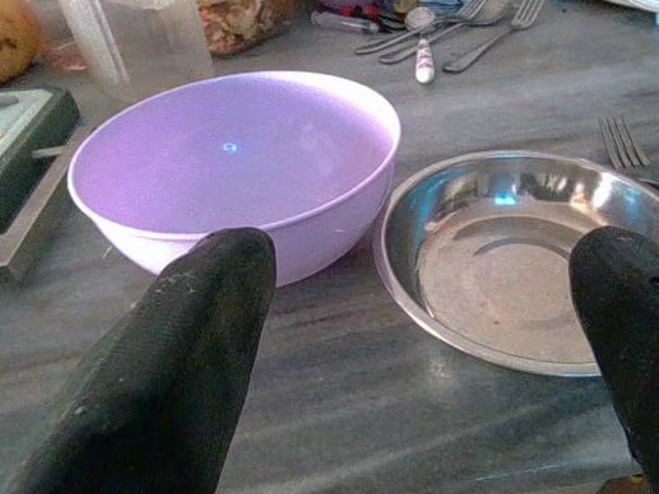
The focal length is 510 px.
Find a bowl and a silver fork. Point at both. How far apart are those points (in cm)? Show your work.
Bowl: pixel (281, 152), depth ≈ 27.4 cm
Silver fork: pixel (533, 1), depth ≈ 55.8 cm
Difference across the image ≈ 29.8 cm
Depth difference = 55.8 - 27.4 = 28.4 cm
Distance = sqrt(difference across the image^2 + depth difference^2) = sqrt(29.8^2 + 28.4^2) = 41.2 cm
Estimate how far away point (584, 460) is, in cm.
17.4
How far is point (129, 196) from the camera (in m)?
0.22
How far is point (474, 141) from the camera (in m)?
0.33
